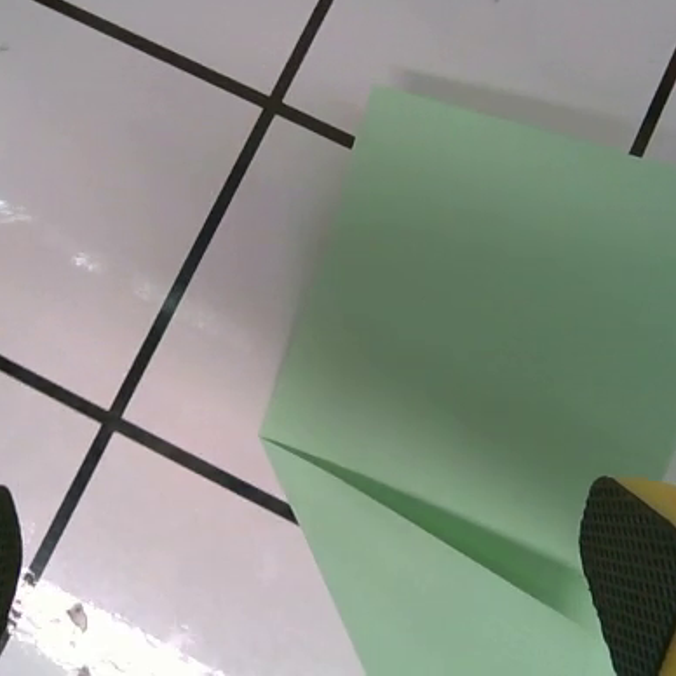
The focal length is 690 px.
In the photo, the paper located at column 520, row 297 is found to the right of the gripper.
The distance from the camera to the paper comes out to 0.189 m.
